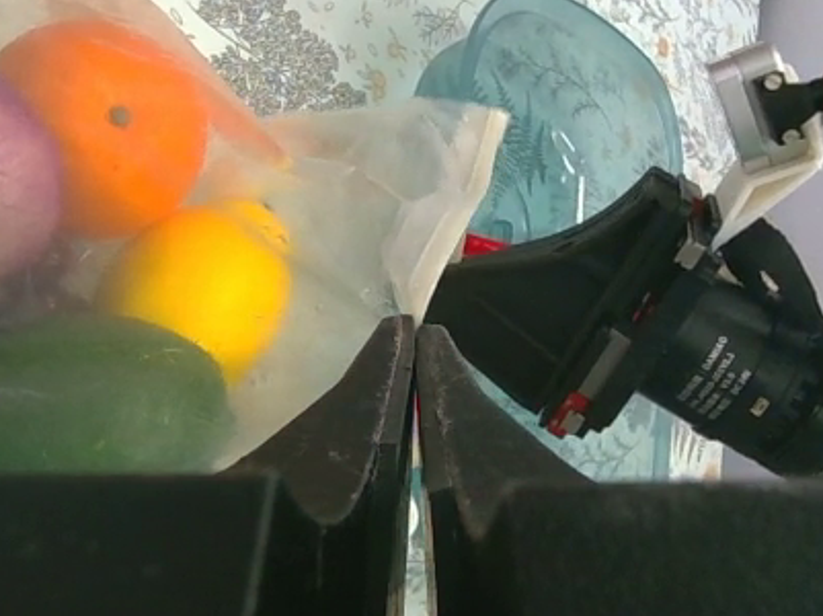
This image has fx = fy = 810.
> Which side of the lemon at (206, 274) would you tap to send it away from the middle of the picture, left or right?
right
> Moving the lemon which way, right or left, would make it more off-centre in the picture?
left
